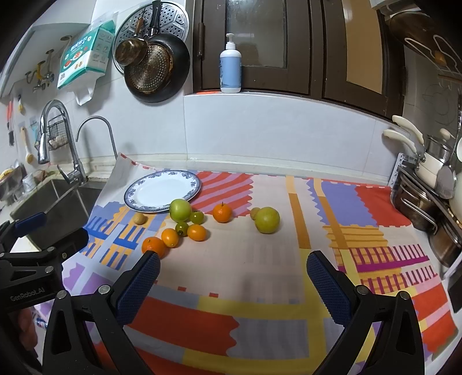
> Between the small orange at (222, 213) and the blue-rimmed plate, which is nearer the lens? Answer in JSON.
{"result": "small orange"}
> Does the small orange at (222, 213) surpass 60 millimeters in width? Answer in JSON.
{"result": false}
> Tell me the distance from the camera to the green apple at (180, 207). Report lengths in millimeters. Roughly is fine. Answer in JSON.
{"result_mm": 343}
